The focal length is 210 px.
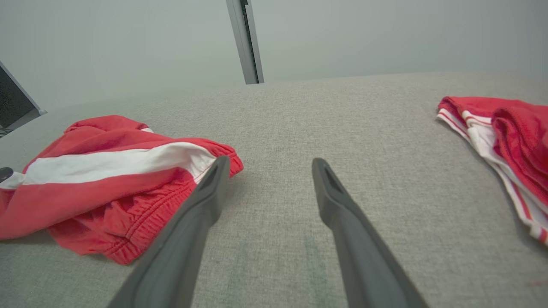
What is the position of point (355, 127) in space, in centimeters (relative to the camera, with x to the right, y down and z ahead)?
(9.4, -2.6, 23.1)

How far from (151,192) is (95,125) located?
159 millimetres

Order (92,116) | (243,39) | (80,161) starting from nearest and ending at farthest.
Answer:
(80,161) → (92,116) → (243,39)

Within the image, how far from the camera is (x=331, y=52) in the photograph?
0.599 metres

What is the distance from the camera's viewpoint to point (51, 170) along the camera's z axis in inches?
6.73

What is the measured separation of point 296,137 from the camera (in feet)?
0.758

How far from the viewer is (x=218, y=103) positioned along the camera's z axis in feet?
1.099

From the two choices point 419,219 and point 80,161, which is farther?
point 80,161

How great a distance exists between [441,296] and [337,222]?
97 mm

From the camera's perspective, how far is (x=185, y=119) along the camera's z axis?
305 millimetres

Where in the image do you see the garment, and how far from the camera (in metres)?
(107, 179), 0.143 metres

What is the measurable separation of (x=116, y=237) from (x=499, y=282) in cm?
24.1

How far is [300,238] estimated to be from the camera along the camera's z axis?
0.483 feet

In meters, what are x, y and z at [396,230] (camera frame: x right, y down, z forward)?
(0.086, 0.054, 0.141)

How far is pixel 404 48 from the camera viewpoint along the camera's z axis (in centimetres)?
55.6

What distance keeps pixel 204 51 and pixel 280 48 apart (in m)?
0.237

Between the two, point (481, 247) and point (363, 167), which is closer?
point (481, 247)

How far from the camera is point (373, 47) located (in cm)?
56.9
